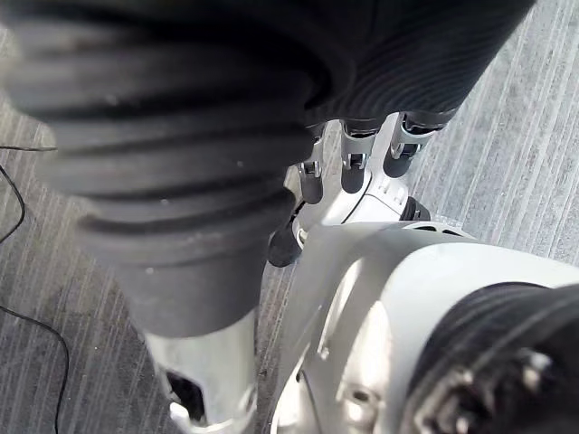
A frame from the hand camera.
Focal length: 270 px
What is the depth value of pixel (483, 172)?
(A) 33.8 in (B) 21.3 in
(B)

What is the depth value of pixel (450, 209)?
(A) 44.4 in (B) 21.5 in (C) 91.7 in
(B)

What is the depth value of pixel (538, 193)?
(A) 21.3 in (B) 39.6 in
(A)

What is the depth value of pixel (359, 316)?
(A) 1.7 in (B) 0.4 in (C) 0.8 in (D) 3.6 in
(D)

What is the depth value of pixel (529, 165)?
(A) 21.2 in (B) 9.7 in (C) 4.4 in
(A)

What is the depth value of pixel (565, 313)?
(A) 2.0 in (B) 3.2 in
(A)

